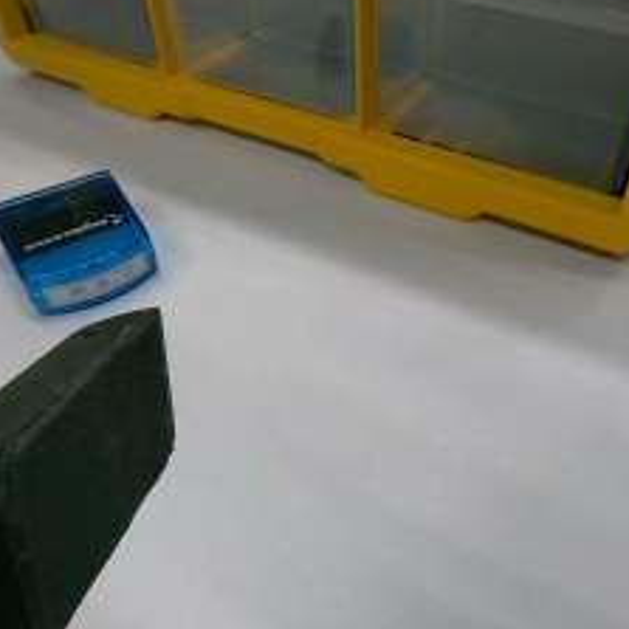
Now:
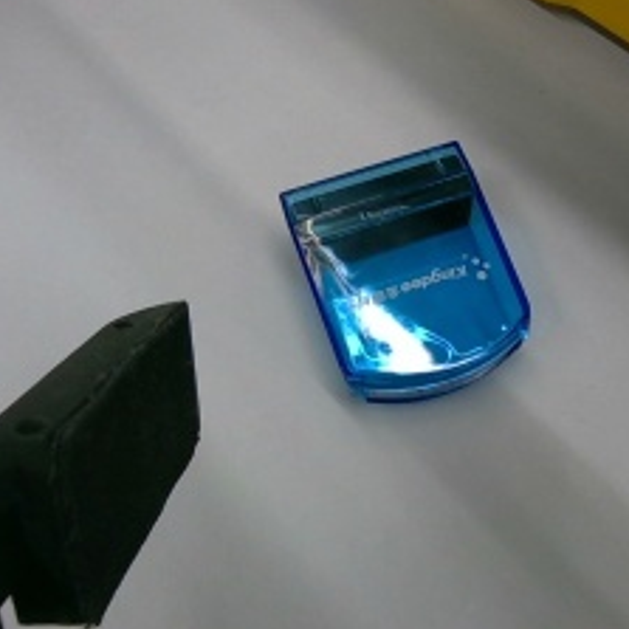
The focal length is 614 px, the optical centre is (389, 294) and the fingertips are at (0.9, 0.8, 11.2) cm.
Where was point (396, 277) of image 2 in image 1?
[61, 233]
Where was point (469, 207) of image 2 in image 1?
[112, 197]
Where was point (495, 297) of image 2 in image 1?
[125, 229]
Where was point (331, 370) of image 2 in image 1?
[27, 306]
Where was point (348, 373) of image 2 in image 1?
[37, 303]
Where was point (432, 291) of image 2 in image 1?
[85, 233]
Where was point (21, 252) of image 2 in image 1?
out of view
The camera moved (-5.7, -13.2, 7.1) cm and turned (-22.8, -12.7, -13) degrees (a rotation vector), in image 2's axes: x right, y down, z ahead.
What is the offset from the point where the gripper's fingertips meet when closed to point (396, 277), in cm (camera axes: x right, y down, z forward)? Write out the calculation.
In image 1: (61, 233)
Lens distortion: small
Corrected for the turn = (61, 233) rotated by (22.8, 12.7, 13) degrees = (237, -85)
Disparity in y = -85 - 277 = -362 px
Pixels from centre = -85 - 294 = -379 px
Depth = (focal length · move down - pixels from centre · move ahead) / disparity = (614 · (-13.2) - (-379) · 7.1) / (-362) = (-8104.8 - (-2690.9)) / (-362) = -5413.9 / (-362) = 15.0 cm
Right of the camera = (x - centre x) · depth / focal length = (396 - 389) · 15.0 / 614 = 0.2 cm
Down from the camera = (y - centre y) · depth / focal length = (277 - 294) · 15.0 / 614 = -0.4 cm
Offset = (right, down, depth) - fingertips = (0.2, -0.4, 15.0) - (0.9, 0.8, 11.2) = (-0.7, -1.2, 3.8) cm
Between the fingers? no
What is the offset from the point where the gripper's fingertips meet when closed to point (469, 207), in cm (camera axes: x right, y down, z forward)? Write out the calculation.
In image 1: (112, 197)
Lens distortion: small
Corrected for the turn = (112, 197) rotated by (22.8, 12.7, 13) degrees = (291, -121)
Disparity in y = -121 - 207 = -328 px
Pixels from centre = -121 - 294 = -415 px
Depth = (focal length · move down - pixels from centre · move ahead) / disparity = (614 · (-13.2) - (-415) · 7.1) / (-328) = (-8104.8 - (-2946.5)) / (-328) = -5158.3 / (-328) = 15.7 cm
Right of the camera = (x - centre x) · depth / focal length = (469 - 389) · 15.7 / 614 = 2.0 cm
Down from the camera = (y - centre y) · depth / focal length = (207 - 294) · 15.7 / 614 = -2.2 cm
Offset = (right, down, depth) - fingertips = (2.0, -2.2, 15.7) - (0.9, 0.8, 11.2) = (1.1, -3.0, 4.5) cm
Between the fingers? no
